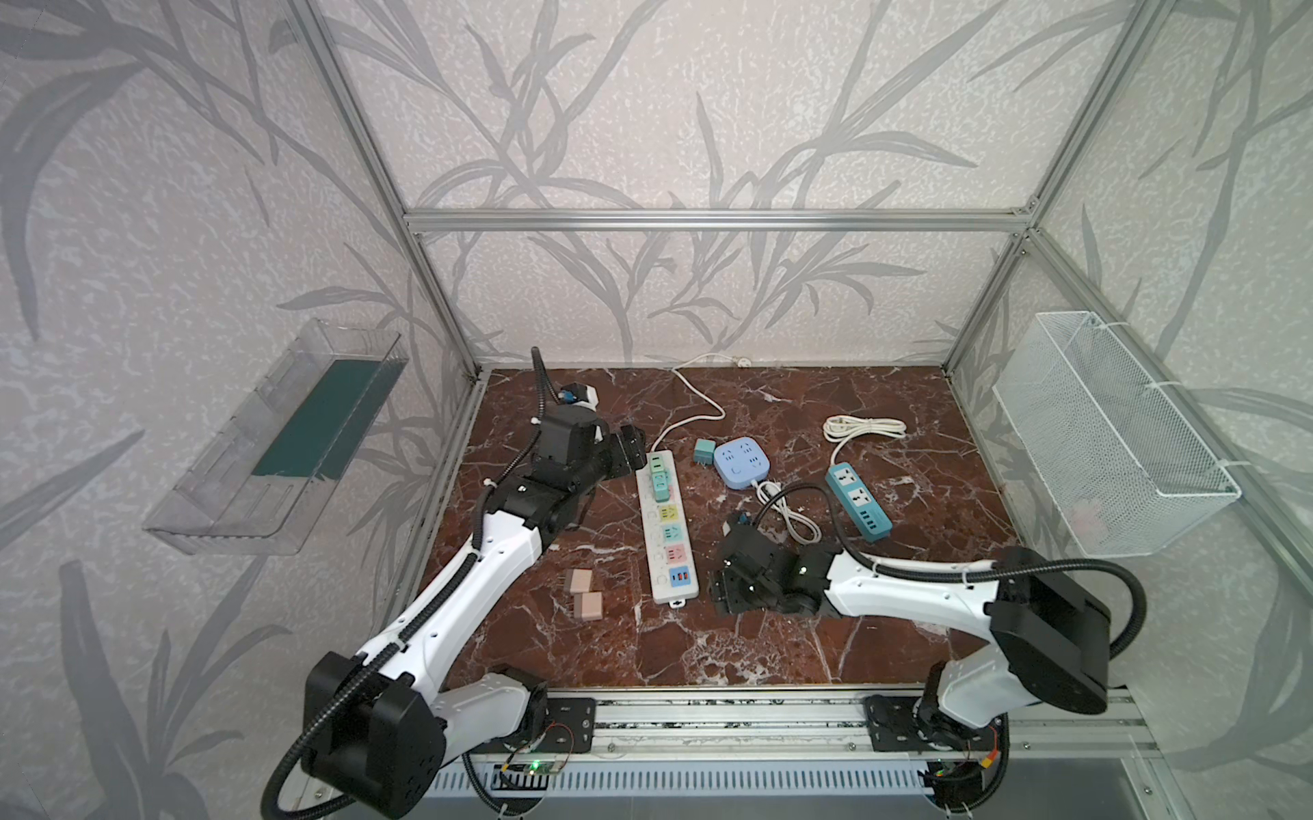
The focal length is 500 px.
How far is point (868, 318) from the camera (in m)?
1.197
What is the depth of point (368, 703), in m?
0.451
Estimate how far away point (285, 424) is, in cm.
70.5
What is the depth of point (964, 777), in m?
0.728
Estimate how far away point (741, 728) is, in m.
0.772
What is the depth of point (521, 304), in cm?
115.1
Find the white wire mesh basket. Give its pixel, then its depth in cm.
(1103, 470), 80.8 cm
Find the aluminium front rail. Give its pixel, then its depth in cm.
(734, 726), 77.1 cm
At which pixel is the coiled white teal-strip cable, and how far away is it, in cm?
(836, 427), 110.1 cm
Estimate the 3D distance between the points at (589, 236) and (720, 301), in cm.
31.9
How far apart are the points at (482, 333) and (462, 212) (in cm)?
31.6
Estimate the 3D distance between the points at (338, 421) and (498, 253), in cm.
52.3
